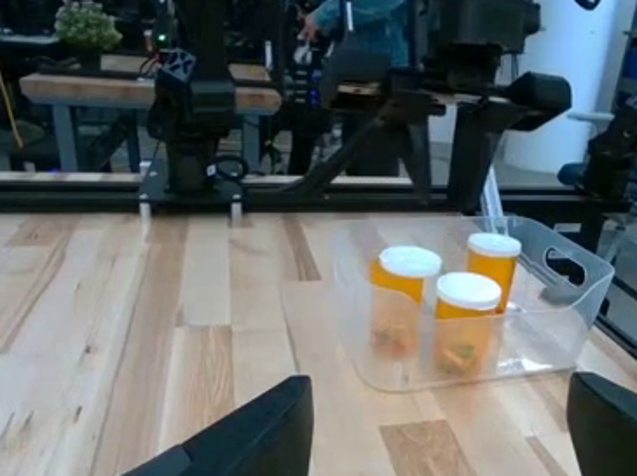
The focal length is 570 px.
Question: Tell me the sideways offset of the cap at 489,243 relative to the end effector. [millimeters]
Answer: right 61 millimeters

Question: How far must the end effector move forward until its tips are level with the pill bottle at 470,293? [millimeters]
Answer: approx. 277 millimeters

Question: Should you shift left or right to be lined up with the pill bottle at 470,293?
Answer: right

